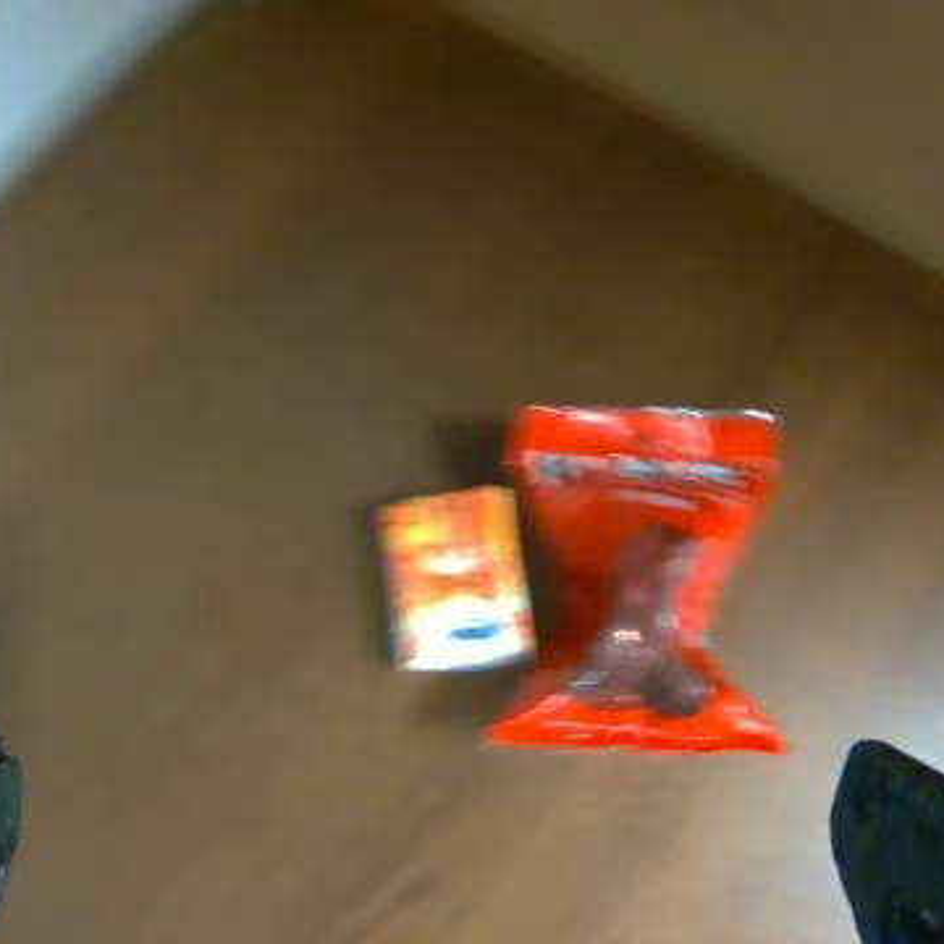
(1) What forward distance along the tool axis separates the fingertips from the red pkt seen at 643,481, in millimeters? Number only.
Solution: 244
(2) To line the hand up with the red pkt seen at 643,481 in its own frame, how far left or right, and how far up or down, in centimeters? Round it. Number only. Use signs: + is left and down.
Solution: -9, 8
